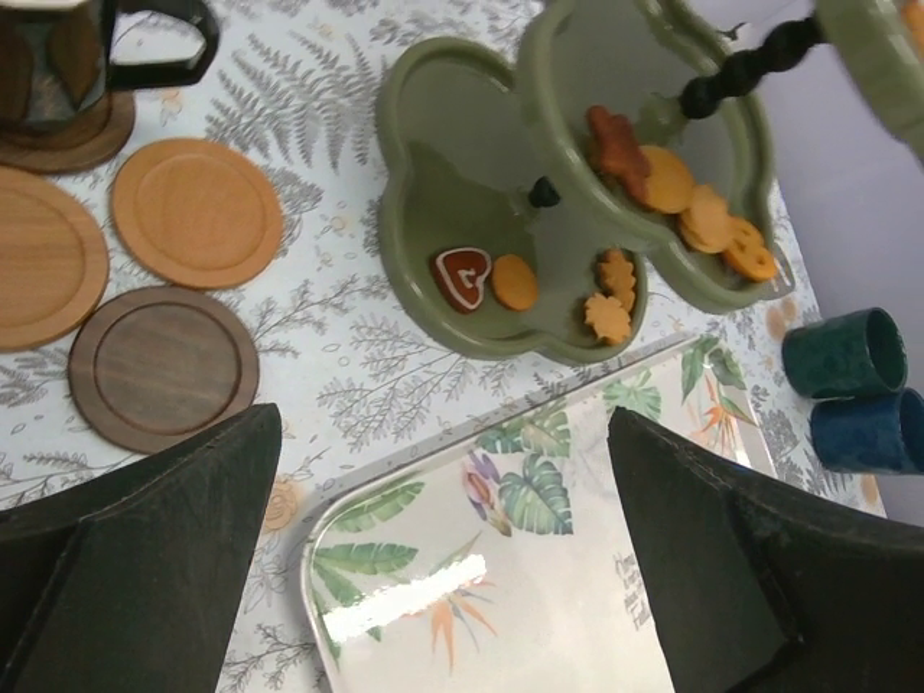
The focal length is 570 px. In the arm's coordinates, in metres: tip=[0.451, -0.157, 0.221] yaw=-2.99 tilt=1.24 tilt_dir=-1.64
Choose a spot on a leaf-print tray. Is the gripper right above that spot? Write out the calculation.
Leaf-print tray: pixel (477, 571)
Going straight down, the gripper lands at: (258, 471)
Offset right in the image ≈ 0.143 m
Offset up in the image ≈ -0.054 m
Image right, in the arm's axes = (cos(yaw), sin(yaw)) = (cos(-2.99), sin(-2.99)) = (-0.989, -0.151)
Image up, in the arm's axes = (-sin(yaw), cos(yaw)) = (0.151, -0.989)
Move = offset right × image right + offset up × image up = 0.143 × (-0.989, -0.151) + (-0.054) × (0.151, -0.989) = (-0.150, 0.032) m
Goal = tip + move = (0.451, -0.157) + (-0.150, 0.032) = (0.301, -0.125) m
Length of the move = √((-0.150)² + 0.032²) = 0.153 m
Lined up (within 0.02 m)? 0.153 ≥ 0.02, so no
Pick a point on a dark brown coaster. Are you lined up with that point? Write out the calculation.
Dark brown coaster: pixel (165, 364)
Going straight down, the gripper lands at: (258, 471)
Offset right in the image ≈ -0.054 m
Offset up in the image ≈ 0.052 m
Image right, in the arm's axes = (cos(yaw), sin(yaw)) = (cos(-2.99), sin(-2.99)) = (-0.989, -0.151)
Image up, in the arm's axes = (-sin(yaw), cos(yaw)) = (0.151, -0.989)
Move = offset right × image right + offset up × image up = -0.054 × (-0.989, -0.151) + 0.052 × (0.151, -0.989) = (0.061, -0.043) m
Goal = tip + move = (0.451, -0.157) + (0.061, -0.043) = (0.512, -0.200) m
Length of the move = √(0.061² + (-0.043)²) = 0.075 m
Lined up (within 0.02 m)? 0.075 ≥ 0.02, so no
